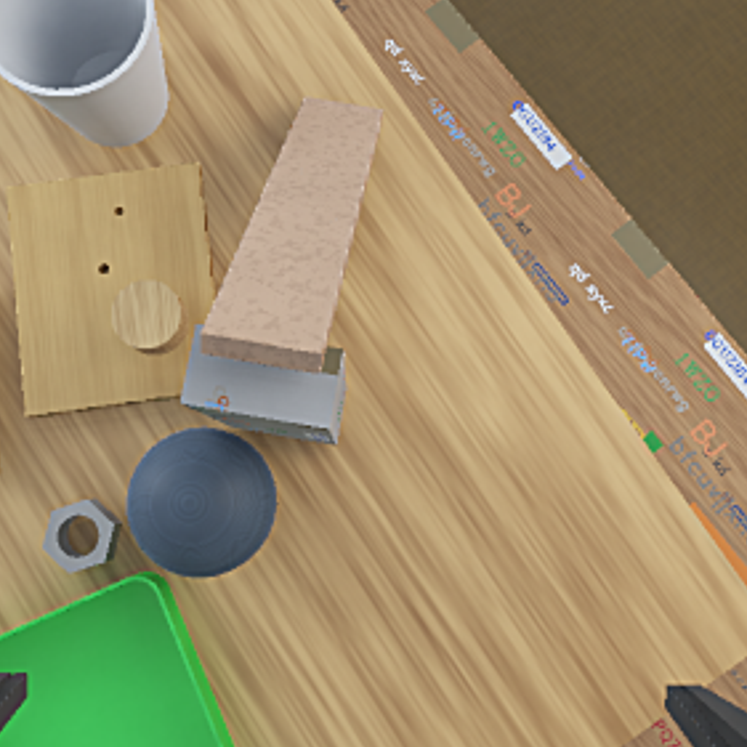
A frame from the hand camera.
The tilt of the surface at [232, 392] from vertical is 90°.
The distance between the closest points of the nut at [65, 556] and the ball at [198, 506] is 16 mm.
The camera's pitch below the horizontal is 83°.
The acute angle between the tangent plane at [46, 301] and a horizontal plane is 0°.
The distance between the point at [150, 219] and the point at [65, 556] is 178 mm.
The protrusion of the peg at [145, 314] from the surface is 24 mm.
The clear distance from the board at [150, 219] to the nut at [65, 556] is 46 mm.
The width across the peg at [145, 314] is 35 mm.
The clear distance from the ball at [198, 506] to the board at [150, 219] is 26 mm.
